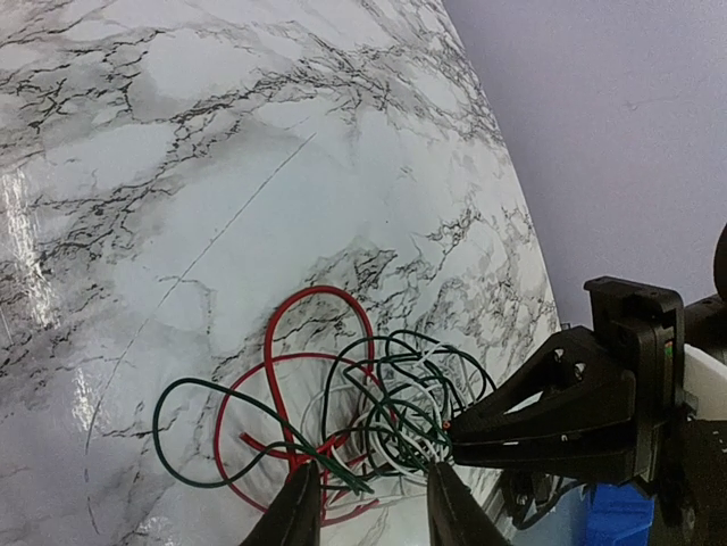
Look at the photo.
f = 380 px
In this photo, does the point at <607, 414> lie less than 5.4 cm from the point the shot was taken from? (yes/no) No
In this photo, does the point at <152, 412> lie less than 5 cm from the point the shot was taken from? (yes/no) No
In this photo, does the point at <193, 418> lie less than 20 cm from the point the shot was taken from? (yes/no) Yes
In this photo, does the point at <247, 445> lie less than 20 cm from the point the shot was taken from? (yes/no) Yes
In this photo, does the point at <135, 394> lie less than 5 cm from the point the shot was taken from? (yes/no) No
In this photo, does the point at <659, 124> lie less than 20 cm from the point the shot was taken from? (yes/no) No
